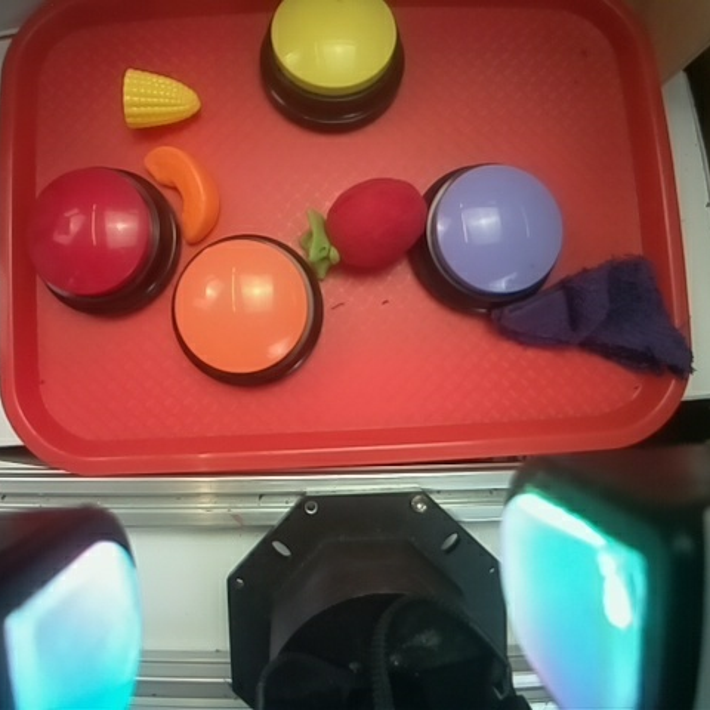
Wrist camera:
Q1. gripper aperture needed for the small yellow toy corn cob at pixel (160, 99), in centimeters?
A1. 2.9

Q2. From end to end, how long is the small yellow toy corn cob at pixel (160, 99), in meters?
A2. 0.043

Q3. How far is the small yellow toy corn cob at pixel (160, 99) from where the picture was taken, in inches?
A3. 10.9

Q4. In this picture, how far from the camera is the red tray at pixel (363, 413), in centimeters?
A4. 29.4

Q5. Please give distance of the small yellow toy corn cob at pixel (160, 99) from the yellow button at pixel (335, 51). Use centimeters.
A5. 10.4

